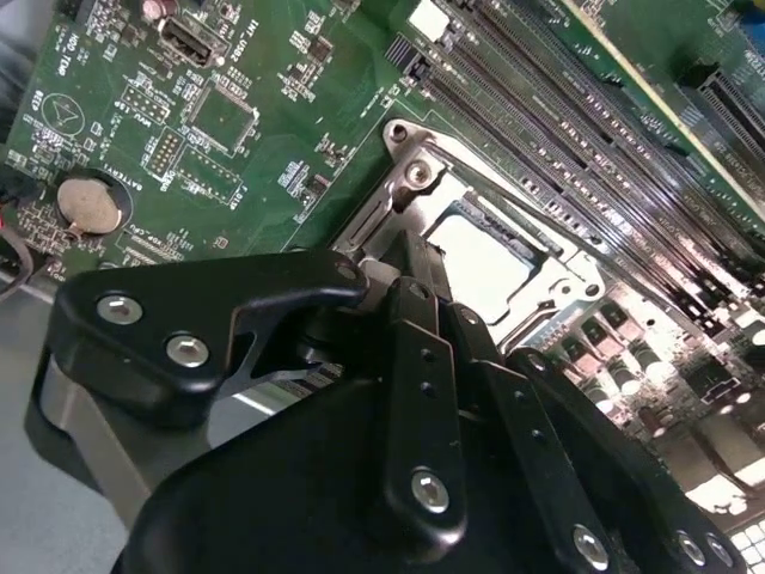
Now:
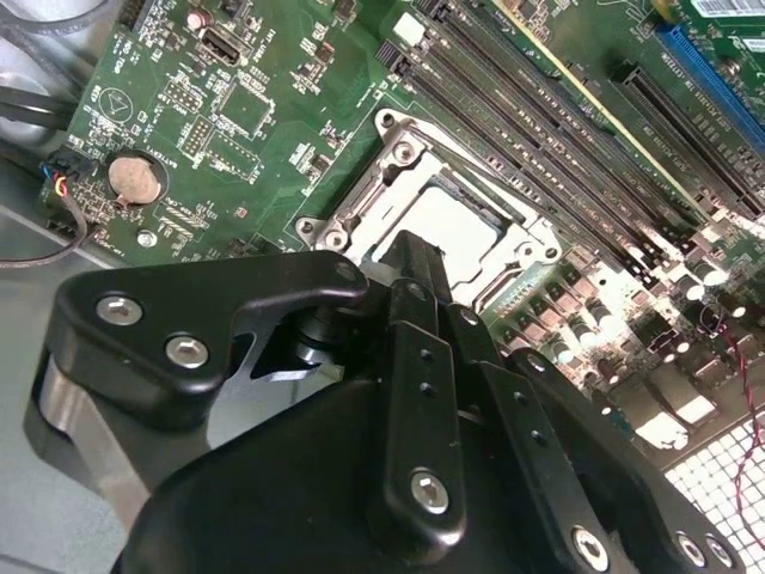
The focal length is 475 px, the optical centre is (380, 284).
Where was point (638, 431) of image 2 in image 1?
[689, 494]
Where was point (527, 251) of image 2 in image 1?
[565, 290]
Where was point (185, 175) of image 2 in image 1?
[152, 198]
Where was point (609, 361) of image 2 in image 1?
[652, 409]
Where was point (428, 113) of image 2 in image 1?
[449, 124]
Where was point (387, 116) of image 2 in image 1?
[399, 128]
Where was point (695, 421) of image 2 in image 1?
[755, 484]
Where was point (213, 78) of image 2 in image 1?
[182, 81]
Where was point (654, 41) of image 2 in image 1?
[737, 35]
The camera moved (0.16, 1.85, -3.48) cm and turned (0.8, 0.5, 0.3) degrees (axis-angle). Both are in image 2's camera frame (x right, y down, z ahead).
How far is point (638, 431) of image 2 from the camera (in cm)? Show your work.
Same point in image 1: (689, 494)
Lens distortion: small
With the camera's turn undone = (689, 494) rotated by (-0.8, -0.5, -0.3) degrees = (686, 499)
Parallax in y = 499 − 431 = 68 px
Pixels from centre = 499 − 284 = 215 px
Depth = (focal length × move down − pixels from centre × move ahead) / parallax = (475 × 1.85 − 215 × (-3.48)) / 68 = (878.75 − (-748.2)) / 68 = 1626.95 / 68 = 23.9 cm
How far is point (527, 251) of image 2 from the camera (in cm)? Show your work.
Same point in image 1: (565, 290)
Lens distortion: small
With the camera's turn undone = (565, 290) rotated by (-0.8, -0.5, -0.3) degrees = (560, 296)
Parallax in y = 296 − 251 = 45 px
Pixels from centre = 296 − 284 = 12 px
Depth = (focal length × move down − pixels from centre × move ahead) / parallax = (475 × 1.85 − 12 × (-3.48)) / 45 = (878.75 − (-41.76)) / 45 = 920.51 / 45 = 20.5 cm
